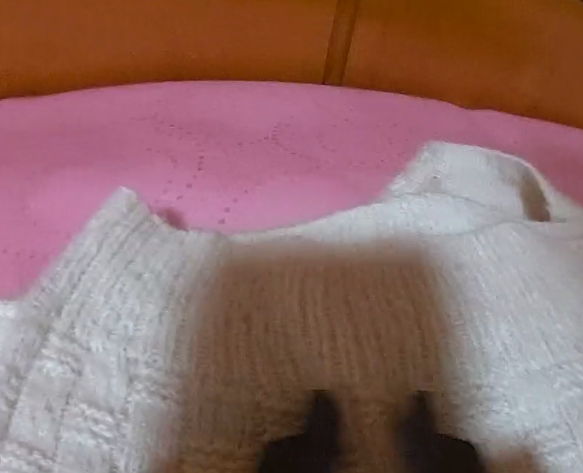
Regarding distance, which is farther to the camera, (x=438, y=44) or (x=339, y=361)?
(x=438, y=44)

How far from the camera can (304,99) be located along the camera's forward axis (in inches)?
14.47

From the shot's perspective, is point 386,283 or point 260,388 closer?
point 260,388

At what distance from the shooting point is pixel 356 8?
1.173ft

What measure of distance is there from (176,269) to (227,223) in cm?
7.9

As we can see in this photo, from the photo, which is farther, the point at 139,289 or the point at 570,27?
the point at 570,27

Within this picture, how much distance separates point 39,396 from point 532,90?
49.7 centimetres

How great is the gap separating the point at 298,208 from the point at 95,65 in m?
0.265

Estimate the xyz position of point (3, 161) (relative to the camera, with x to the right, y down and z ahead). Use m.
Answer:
(-0.219, -0.063, 0.283)

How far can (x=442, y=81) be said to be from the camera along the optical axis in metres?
0.410

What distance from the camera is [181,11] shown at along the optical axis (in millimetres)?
347

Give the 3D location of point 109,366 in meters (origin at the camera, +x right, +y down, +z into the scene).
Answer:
(-0.062, 0.041, 0.135)

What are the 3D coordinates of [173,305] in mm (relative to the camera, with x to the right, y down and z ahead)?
(-42, 23, 154)

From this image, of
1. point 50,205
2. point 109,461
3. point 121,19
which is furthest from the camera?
point 121,19

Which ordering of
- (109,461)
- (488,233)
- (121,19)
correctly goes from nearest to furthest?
(109,461) → (488,233) → (121,19)

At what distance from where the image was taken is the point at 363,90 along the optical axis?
1.297ft

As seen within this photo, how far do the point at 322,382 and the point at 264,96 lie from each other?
282 mm

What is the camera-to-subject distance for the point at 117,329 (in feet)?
0.477

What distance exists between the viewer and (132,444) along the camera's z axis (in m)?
0.117

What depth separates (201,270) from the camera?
16.6 centimetres

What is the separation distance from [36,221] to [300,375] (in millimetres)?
191

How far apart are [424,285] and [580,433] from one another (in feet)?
0.265

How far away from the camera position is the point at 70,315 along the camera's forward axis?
0.146 meters
